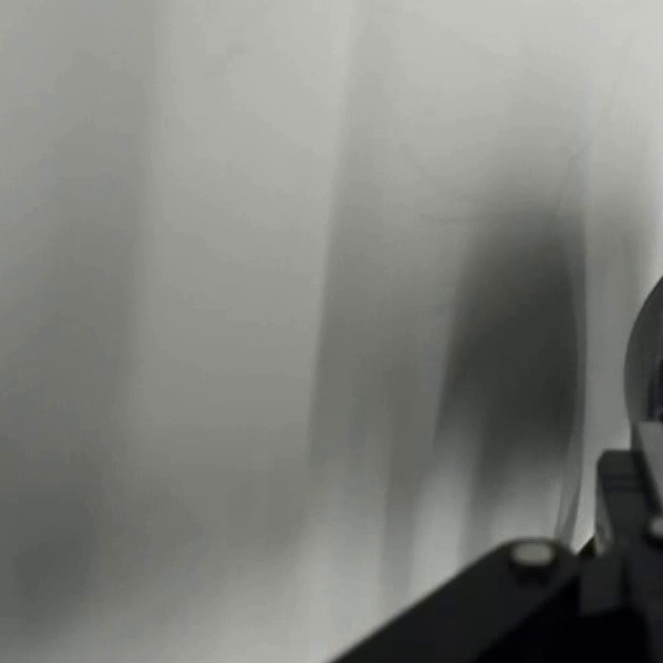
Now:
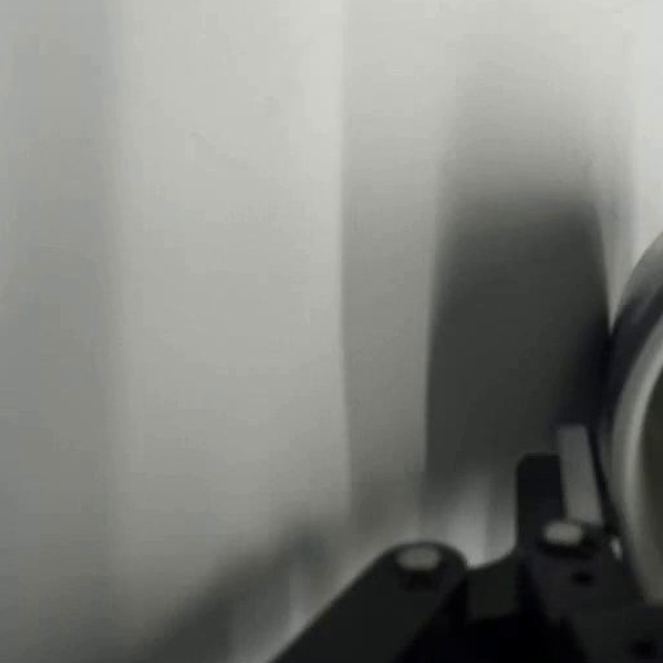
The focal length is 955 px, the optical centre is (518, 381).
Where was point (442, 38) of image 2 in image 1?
[469, 36]
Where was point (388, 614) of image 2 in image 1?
on the gripper
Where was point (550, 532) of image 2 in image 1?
on the gripper
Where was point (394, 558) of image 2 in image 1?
on the gripper
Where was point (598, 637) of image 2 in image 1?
on the gripper
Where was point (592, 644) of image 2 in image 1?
on the gripper
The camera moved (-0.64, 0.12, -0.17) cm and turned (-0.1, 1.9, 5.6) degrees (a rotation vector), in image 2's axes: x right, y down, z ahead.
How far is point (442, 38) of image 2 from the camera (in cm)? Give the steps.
In image 1: (469, 36)
Lens distortion: small
With the camera's turn undone = (469, 36) rotated by (0.1, -1.9, -5.6) degrees = (404, 41)
Shift in x = 404 - 442 = -38 px
Pixels from centre = 404 - 518 = -114 px
Depth = (focal length * move right - pixels from centre * move ahead) / shift = (955 * (-0.64) - (-114) * (-0.17)) / (-38) = (-611.2 - 19.38) / (-38) = -630.58 / (-38) = 16.6 cm
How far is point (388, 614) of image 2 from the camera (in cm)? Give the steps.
In image 1: it moves with the camera, so can't triangulate
Depth by eye: about 10.8 cm
